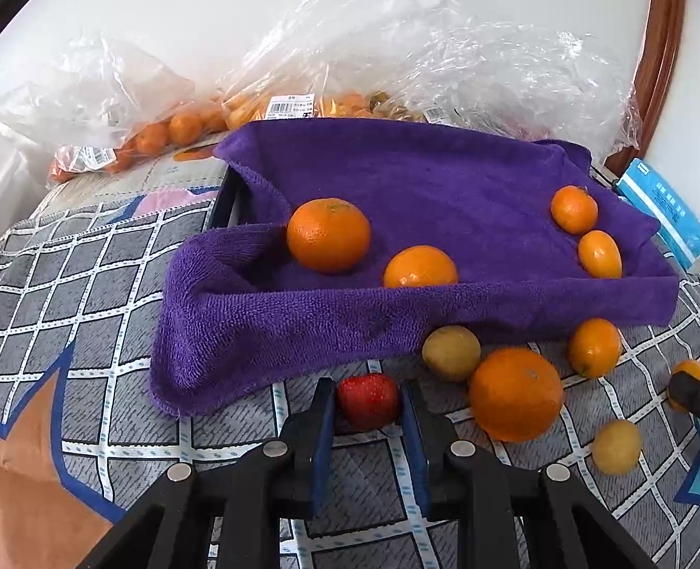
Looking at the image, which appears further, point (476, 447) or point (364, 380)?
point (364, 380)

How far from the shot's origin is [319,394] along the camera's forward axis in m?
0.102

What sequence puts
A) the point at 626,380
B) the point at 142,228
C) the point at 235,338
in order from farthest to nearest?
the point at 142,228 > the point at 626,380 > the point at 235,338

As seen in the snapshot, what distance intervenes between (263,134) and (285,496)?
0.245 metres

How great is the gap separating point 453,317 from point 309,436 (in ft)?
0.240

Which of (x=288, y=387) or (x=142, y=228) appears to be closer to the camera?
(x=288, y=387)

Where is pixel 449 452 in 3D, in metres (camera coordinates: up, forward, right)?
(-0.042, 0.070, 0.025)

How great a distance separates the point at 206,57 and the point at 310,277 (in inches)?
14.53

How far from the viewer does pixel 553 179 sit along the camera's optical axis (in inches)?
10.46

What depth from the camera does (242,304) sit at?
102 mm

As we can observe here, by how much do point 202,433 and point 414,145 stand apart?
0.878 ft

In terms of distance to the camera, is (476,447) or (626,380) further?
(626,380)

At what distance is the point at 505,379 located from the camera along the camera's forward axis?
10.3 cm

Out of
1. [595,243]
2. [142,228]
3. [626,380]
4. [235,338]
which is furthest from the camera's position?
[142,228]

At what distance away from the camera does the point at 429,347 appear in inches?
4.75

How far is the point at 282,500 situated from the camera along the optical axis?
6.0 cm

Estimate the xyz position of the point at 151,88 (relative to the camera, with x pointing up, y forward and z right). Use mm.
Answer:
(191, 218, -192)

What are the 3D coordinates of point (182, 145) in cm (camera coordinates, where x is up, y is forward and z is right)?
(15.4, 29.1, -18.3)

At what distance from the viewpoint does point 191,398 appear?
10.7 centimetres

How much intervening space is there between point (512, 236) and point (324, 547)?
21.2 cm

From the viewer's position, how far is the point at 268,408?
0.114m

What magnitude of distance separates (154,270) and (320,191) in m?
0.123

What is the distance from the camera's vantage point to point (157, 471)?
0.089 m
